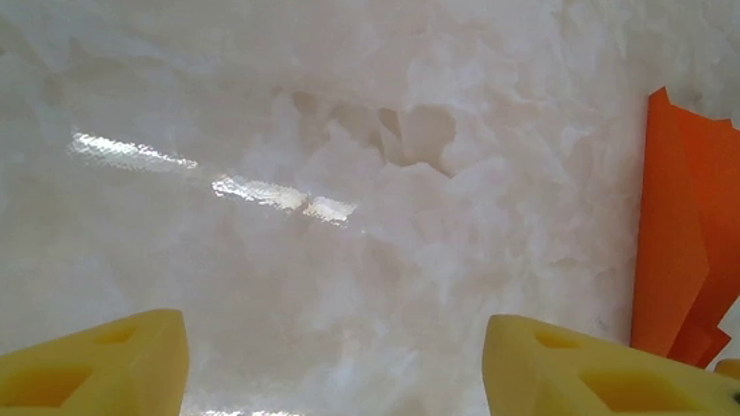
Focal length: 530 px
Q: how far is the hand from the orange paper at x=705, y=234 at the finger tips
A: ~25.0 cm.
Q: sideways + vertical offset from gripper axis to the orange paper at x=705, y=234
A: Right: 18.4 cm, then down: 8.3 cm.
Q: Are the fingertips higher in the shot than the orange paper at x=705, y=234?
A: No.
